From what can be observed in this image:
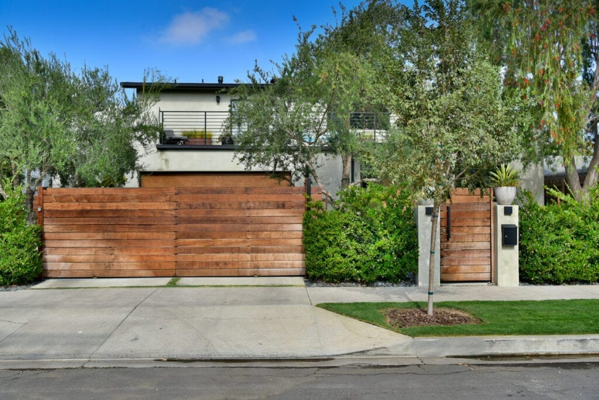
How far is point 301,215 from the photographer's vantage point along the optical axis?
10.7 metres

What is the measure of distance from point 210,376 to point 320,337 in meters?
1.76

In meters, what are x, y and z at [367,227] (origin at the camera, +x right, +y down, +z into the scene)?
(1.36, 0.55, 10.02)

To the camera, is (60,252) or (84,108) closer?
(60,252)

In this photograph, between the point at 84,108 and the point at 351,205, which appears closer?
the point at 351,205

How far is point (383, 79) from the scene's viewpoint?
24.5 ft

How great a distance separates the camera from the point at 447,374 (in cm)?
567

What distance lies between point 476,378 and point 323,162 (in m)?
13.1

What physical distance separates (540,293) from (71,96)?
12.0 m

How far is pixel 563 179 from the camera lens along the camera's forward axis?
1808 cm

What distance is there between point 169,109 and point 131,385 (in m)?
16.5

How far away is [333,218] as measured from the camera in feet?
32.7

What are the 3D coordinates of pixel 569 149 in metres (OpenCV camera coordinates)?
(7.19, -1.34, 13.37)

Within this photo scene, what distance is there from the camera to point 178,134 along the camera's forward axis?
19641 mm

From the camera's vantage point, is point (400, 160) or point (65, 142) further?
point (65, 142)

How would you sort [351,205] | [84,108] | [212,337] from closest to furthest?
1. [212,337]
2. [351,205]
3. [84,108]

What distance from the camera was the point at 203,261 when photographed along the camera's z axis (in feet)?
34.9

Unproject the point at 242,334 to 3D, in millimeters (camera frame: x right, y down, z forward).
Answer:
(-784, 1841, 6895)

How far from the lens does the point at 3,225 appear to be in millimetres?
9664

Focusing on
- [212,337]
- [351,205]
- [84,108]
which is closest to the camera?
[212,337]

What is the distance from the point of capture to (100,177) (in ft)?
46.0

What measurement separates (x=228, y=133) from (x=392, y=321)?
38.7 feet

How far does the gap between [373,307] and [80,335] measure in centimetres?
436
